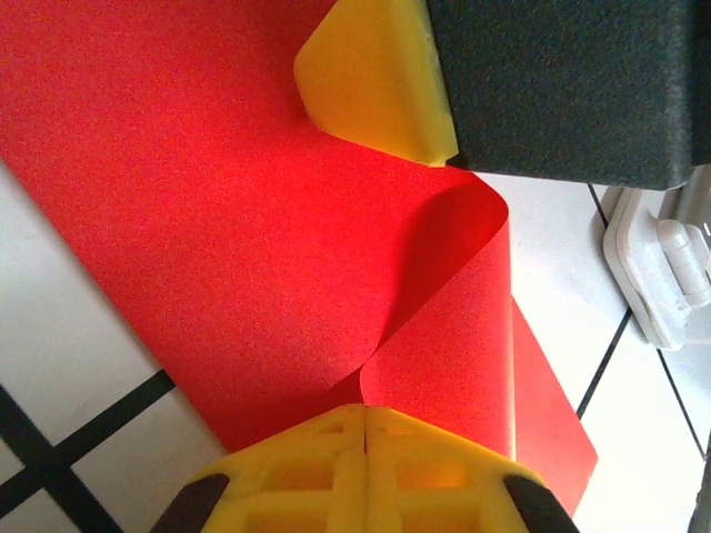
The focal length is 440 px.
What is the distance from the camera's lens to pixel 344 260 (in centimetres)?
10.3

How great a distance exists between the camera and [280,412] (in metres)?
0.089

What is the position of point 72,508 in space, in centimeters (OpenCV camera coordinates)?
(-4.3, 3.7, 6.6)

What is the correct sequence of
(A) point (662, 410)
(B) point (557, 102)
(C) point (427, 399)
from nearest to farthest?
(B) point (557, 102) < (C) point (427, 399) < (A) point (662, 410)

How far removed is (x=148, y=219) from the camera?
7.9 centimetres

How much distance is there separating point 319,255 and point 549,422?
0.100m

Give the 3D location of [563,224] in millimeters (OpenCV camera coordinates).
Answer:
(82, -17, 170)

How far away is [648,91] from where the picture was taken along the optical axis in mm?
56

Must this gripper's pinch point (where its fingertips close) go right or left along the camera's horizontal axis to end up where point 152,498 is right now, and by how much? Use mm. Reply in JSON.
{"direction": "left", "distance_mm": 35}

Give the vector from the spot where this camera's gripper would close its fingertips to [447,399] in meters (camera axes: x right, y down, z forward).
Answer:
(0.022, -0.002, 0.015)

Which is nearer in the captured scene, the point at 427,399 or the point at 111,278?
the point at 111,278

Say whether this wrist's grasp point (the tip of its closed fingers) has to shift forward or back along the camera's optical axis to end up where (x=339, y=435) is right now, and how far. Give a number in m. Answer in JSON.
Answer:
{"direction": "back", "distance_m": 0.017}

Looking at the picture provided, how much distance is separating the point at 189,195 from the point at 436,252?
64 millimetres

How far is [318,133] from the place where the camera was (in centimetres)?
10.4

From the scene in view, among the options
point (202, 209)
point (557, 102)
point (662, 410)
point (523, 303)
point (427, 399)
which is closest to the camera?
point (557, 102)

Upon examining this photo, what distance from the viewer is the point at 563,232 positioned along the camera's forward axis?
0.555ft

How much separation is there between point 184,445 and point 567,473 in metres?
0.127

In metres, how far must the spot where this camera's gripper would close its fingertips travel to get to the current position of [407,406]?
0.016

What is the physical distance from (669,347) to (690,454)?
0.065 m

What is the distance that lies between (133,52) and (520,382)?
132mm

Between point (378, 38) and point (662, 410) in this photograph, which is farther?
point (662, 410)

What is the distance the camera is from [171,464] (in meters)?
0.075

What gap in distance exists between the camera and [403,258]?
0.372 feet

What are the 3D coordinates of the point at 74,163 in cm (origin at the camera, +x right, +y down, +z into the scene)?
(-4.7, -1.8, 7.3)

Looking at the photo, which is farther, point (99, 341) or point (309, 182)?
point (309, 182)

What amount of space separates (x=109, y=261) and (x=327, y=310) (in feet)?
0.145

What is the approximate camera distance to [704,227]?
0.194m
